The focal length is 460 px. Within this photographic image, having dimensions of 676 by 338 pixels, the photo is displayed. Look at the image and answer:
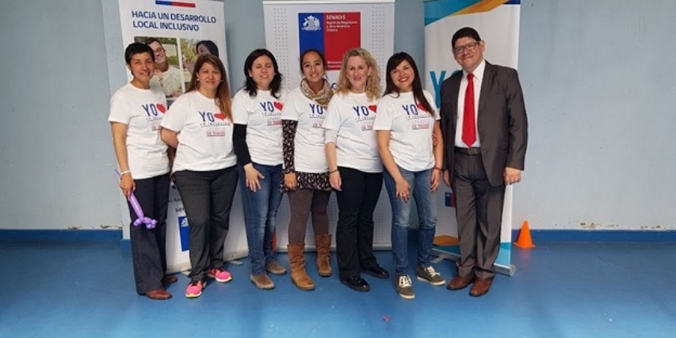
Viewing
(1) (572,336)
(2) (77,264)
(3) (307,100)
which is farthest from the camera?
(2) (77,264)

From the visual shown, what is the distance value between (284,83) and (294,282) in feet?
4.76

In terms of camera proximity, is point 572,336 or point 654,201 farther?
point 654,201

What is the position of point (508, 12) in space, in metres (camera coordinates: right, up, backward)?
(1.10, 1.01, -2.94)

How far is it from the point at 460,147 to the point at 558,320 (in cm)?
114

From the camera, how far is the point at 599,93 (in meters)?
3.65

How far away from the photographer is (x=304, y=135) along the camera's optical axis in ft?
9.43

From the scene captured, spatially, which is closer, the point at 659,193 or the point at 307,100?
the point at 307,100

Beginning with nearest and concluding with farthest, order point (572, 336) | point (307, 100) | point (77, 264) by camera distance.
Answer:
point (572, 336) → point (307, 100) → point (77, 264)

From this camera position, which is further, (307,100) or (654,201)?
(654,201)

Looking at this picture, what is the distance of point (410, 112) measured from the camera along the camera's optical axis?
8.90 feet

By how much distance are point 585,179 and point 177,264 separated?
10.8 feet

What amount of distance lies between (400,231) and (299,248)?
2.32ft

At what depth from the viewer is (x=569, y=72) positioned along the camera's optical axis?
3.63m

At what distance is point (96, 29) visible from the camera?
12.4 feet

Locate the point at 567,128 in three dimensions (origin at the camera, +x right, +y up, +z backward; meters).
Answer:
(1.86, 0.33, -3.71)

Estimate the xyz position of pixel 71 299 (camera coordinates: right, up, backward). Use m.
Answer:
(-1.70, -0.84, -2.93)

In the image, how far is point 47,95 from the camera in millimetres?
3893

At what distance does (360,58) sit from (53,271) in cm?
274

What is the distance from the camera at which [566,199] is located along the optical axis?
12.6ft

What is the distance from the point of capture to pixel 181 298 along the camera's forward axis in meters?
2.95

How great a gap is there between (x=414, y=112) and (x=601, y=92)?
75.1 inches

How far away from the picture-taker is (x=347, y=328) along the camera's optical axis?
2529mm
